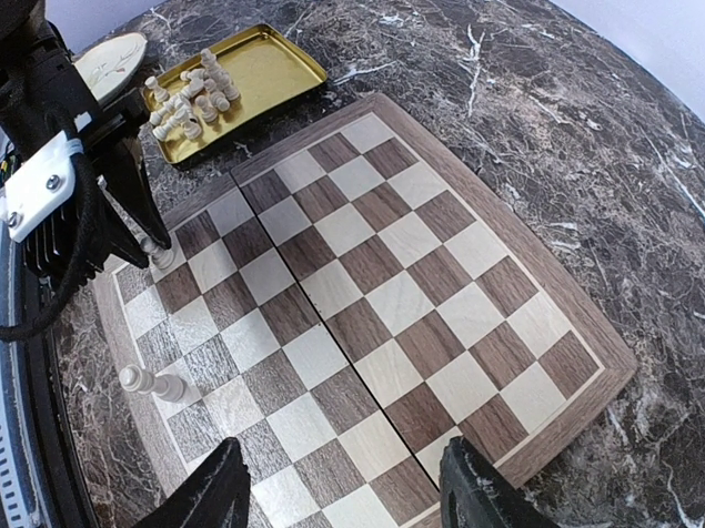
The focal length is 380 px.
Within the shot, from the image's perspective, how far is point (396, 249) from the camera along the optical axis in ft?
0.774

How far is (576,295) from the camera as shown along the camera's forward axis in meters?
0.210

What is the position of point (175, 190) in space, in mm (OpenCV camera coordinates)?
(-159, -67, 314)

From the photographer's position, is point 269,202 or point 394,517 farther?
point 269,202

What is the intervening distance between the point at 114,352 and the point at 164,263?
0.074 metres

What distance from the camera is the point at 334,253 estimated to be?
9.42 inches

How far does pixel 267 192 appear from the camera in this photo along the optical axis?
0.871 feet

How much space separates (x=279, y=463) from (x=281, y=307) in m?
0.092

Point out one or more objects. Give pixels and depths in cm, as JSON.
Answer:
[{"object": "gold tray", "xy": [248, 70], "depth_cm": 37.4}, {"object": "corner square", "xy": [138, 313], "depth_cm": 23.7}]

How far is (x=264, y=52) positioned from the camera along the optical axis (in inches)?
15.18

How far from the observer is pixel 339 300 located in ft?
0.741

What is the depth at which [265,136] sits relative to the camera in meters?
0.327

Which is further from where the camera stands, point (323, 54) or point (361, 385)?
point (323, 54)

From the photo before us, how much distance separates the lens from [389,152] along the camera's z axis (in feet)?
0.886

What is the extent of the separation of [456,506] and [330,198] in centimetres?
21.0

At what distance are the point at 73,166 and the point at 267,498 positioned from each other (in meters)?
0.190

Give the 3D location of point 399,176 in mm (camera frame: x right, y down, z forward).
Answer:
(33, -61, 260)

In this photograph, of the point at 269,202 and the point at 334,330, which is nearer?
the point at 334,330
